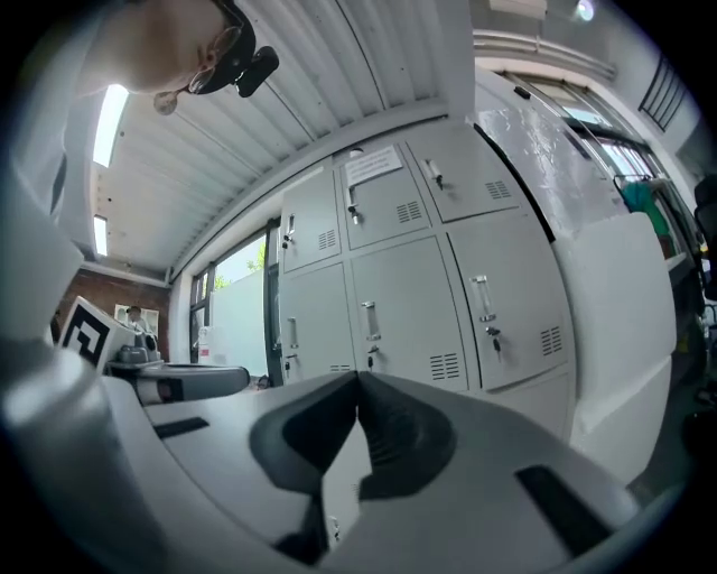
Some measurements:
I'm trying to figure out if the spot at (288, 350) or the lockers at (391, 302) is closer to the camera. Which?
lockers at (391, 302)
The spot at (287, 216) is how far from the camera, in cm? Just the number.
69.3
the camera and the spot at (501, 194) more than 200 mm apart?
yes
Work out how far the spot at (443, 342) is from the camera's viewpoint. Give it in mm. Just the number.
384
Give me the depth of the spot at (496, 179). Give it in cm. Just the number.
39.0
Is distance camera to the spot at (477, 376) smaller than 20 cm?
no
